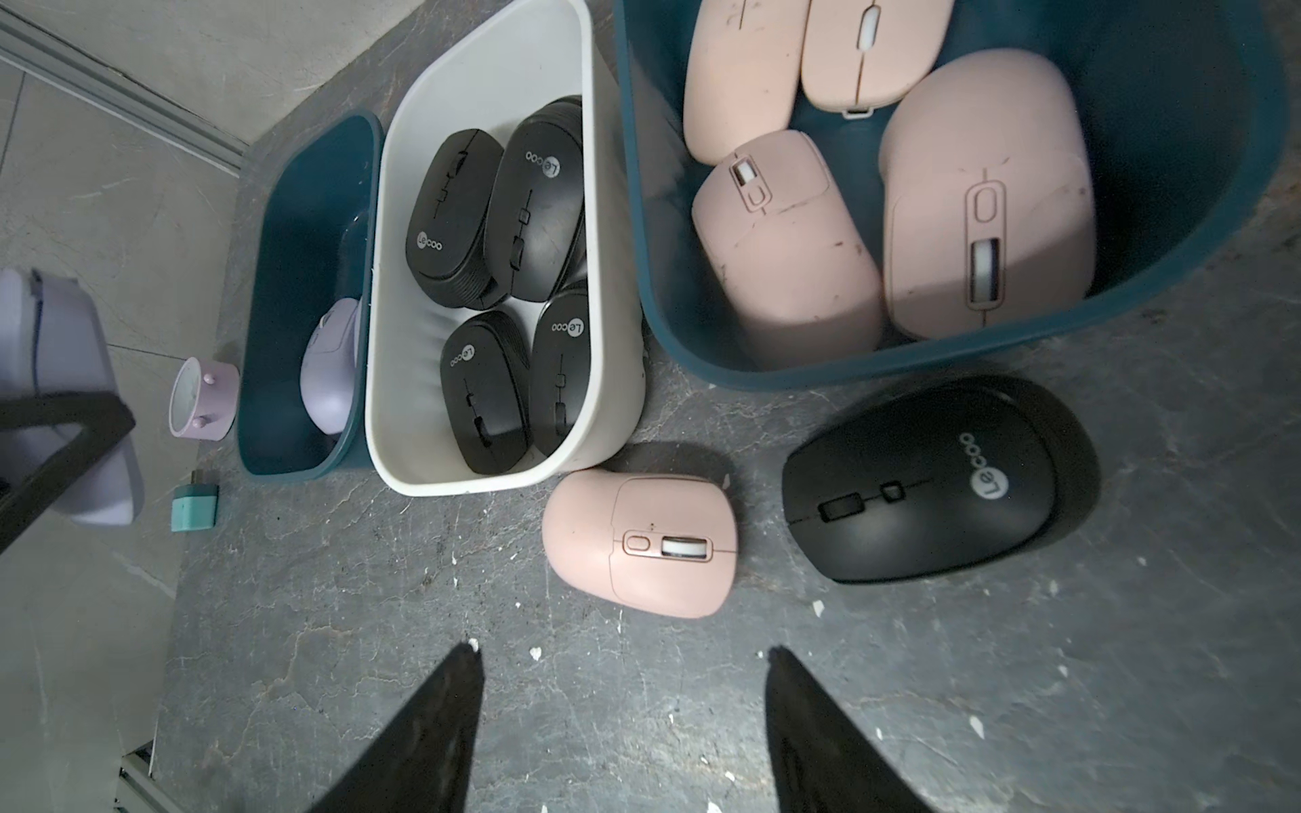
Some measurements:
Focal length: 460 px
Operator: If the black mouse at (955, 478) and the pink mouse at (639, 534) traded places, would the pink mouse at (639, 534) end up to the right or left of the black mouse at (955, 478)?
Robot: right
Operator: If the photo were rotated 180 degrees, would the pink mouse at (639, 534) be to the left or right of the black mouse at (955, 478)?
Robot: right
